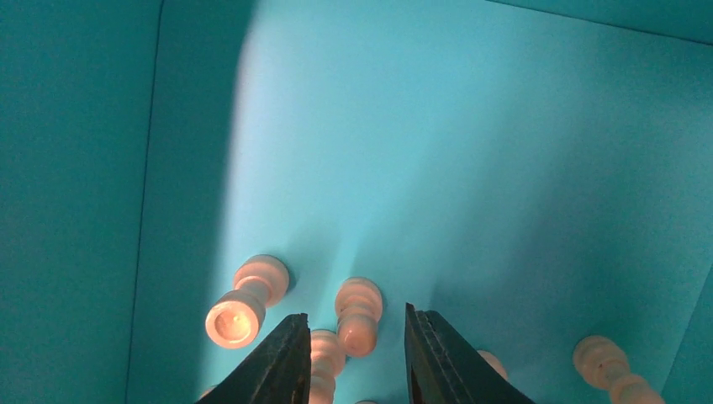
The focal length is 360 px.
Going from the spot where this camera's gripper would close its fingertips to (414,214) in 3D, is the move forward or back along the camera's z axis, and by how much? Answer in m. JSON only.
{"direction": "forward", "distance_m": 0.019}

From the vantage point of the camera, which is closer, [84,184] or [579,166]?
[84,184]

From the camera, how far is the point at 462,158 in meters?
0.111

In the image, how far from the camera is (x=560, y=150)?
0.110 m

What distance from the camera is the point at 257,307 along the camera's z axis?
0.092 m

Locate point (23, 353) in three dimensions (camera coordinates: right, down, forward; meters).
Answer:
(-0.074, 0.033, 0.079)

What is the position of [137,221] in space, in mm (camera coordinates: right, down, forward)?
(-71, 5, 116)

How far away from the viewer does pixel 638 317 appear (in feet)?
0.389

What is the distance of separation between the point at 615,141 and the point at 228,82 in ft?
0.391

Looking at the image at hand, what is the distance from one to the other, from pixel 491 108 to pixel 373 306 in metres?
0.070

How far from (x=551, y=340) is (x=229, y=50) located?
5.49 inches

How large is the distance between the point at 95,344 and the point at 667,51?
7.38 inches

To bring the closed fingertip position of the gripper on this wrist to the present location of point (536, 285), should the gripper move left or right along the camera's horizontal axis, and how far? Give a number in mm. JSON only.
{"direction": "right", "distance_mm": 56}

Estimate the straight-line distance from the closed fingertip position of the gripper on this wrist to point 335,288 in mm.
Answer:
27

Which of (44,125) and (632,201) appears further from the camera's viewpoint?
(632,201)

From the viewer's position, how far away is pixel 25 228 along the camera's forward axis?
0.074 m

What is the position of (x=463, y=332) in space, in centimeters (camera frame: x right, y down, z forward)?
(3.6, 4.3, 12.1)

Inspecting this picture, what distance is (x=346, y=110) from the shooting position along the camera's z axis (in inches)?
4.32

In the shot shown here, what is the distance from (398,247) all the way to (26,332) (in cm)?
9.5

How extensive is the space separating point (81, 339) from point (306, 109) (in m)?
0.090

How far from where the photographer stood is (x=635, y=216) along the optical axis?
113mm

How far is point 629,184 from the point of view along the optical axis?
0.364ft

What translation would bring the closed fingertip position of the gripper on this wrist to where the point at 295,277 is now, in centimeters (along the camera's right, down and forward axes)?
(-2.3, -1.0, 2.4)

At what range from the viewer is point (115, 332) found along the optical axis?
11.4 centimetres

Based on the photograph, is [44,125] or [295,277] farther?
[295,277]
